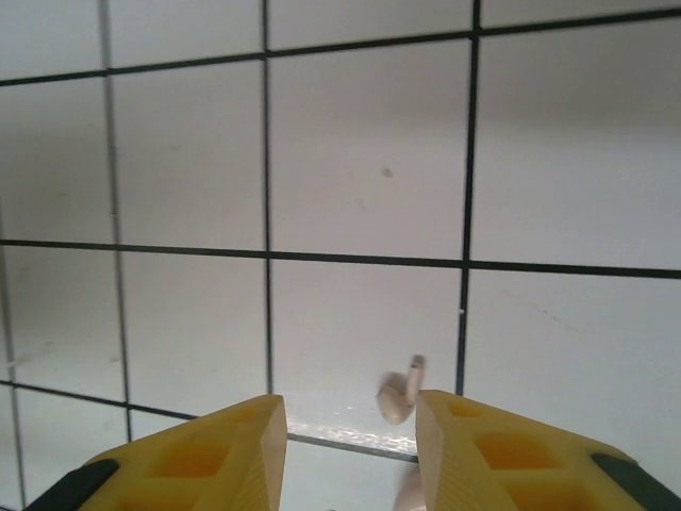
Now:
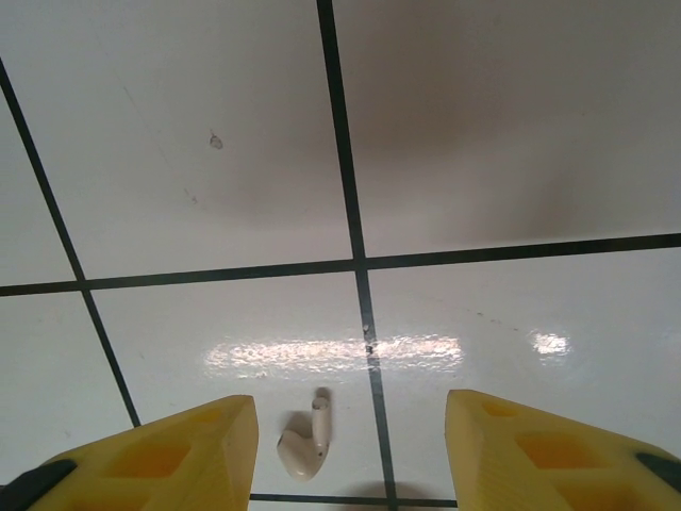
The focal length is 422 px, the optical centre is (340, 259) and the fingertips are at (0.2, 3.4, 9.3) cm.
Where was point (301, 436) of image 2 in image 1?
[397, 391]
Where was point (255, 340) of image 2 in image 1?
[376, 311]
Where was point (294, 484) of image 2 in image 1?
[387, 426]
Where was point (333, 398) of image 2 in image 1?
[426, 364]
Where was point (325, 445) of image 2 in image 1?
[414, 399]
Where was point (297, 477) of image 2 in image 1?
[391, 420]
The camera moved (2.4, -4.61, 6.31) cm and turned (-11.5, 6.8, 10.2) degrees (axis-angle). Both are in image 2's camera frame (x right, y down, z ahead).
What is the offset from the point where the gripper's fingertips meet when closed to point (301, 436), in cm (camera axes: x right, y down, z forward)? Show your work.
Same point in image 1: (397, 391)
Lens distortion: small
Corrected for the turn = (397, 391) rotated by (11.5, -6.8, -10.2) degrees = (359, 295)
Parallax in y = 295 − 436 = -141 px
Pixels from centre = 295 − 259 = 36 px
Depth = (focal length × move down − pixels from centre × move ahead) ÷ parallax = (422 × (-4.61) − 36 × 6.31) ÷ (-141) = (-1945.42 − 227.16) ÷ (-141) = -2172.58 ÷ (-141) = 15.4 cm
Right of the camera = (x − centre x) × depth ÷ focal length = (301 − 340) × 15.4 ÷ 422 = -1.4 cm
Down from the camera = (y − centre y) × depth ÷ focal length = (436 − 259) × 15.4 ÷ 422 = 6.5 cm
From the fingertips = (right, down, depth) − fingertips = (-1.4, 6.5, 15.4) − (0.2, 3.4, 9.3) = (-1.6, 3.1, 6.1) cm
Between the fingers? no
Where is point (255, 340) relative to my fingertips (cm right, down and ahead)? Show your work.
Same point in image 1: (376, 311)
Lens distortion: small
Corrected for the turn = (376, 311) rotated by (11.5, -6.8, -10.2) degrees = (327, 224)
Parallax in y = 224 − 340 = -116 px
Pixels from centre = 224 − 259 = -35 px
Depth = (focal length × move down − pixels from centre × move ahead) ÷ parallax = (422 × (-4.61) − (-35) × 6.31) ÷ (-116) = (-1945.42 − (-220.85)) ÷ (-116) = -1724.57 ÷ (-116) = 14.9 cm
Right of the camera = (x − centre x) × depth ÷ focal length = (255 − 340) × 14.9 ÷ 422 = -3.0 cm
Down from the camera = (y − centre y) × depth ÷ focal length = (340 − 259) × 14.9 ÷ 422 = 2.9 cm
From the fingertips = (right, down, depth) − fingertips = (-3.0, 2.9, 14.9) − (0.2, 3.4, 9.3) = (-3.2, -0.5, 5.6) cm
Between the fingers? no
